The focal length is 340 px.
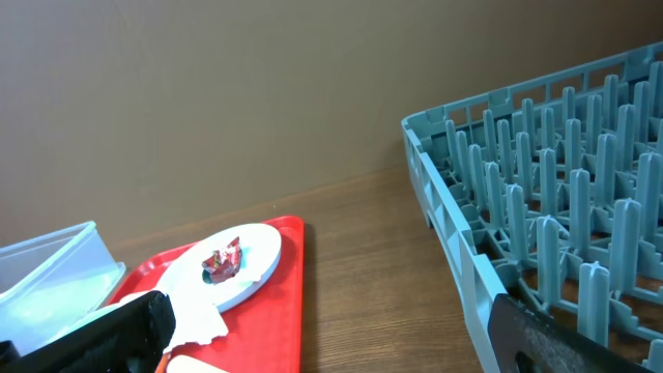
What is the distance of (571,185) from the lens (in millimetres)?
285

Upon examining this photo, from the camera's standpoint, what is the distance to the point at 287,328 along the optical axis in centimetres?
34.9

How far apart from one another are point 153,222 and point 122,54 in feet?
1.07

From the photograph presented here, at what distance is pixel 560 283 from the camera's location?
0.849 feet

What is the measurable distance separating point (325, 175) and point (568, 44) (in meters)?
0.45

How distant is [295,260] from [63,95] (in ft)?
1.68

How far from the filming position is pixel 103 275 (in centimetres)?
55.3

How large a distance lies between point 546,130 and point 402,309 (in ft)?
0.94

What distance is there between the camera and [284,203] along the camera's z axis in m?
0.63

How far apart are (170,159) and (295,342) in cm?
45.4

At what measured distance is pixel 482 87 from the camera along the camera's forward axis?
0.55 meters

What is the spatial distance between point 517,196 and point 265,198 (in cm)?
47.1

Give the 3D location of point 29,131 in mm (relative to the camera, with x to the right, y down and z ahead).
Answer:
(-552, -101, 614)

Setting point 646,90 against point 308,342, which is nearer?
point 308,342

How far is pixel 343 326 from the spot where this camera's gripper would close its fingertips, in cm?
26.0

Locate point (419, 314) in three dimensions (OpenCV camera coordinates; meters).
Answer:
(0.086, 0.122, 0.317)

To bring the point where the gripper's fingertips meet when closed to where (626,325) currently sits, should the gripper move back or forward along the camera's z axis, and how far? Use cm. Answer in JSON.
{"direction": "forward", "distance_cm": 13.8}

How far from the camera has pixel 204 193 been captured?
660mm

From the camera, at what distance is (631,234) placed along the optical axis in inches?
9.24

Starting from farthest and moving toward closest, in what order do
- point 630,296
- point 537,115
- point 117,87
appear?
point 117,87 > point 537,115 > point 630,296

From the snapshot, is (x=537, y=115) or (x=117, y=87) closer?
(x=537, y=115)

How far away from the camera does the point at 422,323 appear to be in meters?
0.31

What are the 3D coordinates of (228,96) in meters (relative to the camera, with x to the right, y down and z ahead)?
(-0.171, -0.152, 0.574)

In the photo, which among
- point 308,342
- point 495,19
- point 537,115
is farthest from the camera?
point 495,19

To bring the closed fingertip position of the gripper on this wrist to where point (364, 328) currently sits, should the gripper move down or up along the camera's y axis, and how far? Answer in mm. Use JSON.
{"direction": "down", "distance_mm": 103}

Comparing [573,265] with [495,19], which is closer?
[573,265]

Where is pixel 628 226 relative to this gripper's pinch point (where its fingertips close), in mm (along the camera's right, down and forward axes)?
(210, -6, 138)
